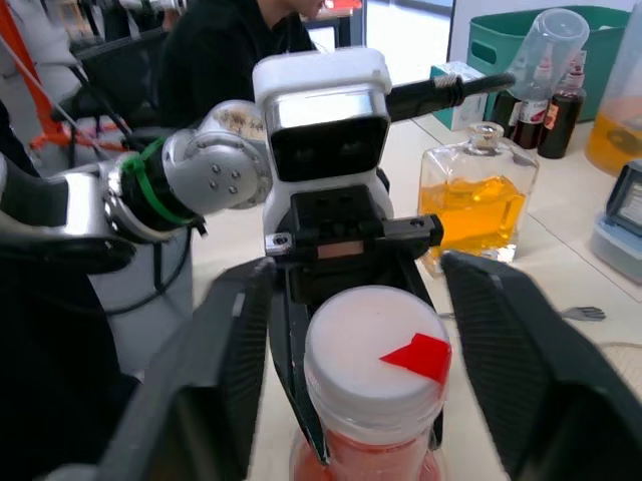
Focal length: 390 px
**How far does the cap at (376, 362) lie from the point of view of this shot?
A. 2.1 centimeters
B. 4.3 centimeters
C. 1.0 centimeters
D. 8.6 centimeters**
D

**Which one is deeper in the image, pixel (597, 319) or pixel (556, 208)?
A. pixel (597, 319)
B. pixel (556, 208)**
B

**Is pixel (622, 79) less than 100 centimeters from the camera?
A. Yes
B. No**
A

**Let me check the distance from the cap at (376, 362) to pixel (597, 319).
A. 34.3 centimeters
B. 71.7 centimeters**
A

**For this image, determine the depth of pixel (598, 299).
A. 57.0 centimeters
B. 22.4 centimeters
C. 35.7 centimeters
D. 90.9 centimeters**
C

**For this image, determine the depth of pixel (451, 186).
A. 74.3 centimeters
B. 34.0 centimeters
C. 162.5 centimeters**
B

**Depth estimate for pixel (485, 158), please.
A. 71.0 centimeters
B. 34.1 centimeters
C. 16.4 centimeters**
B

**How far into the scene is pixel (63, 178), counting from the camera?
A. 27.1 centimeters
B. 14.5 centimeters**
A

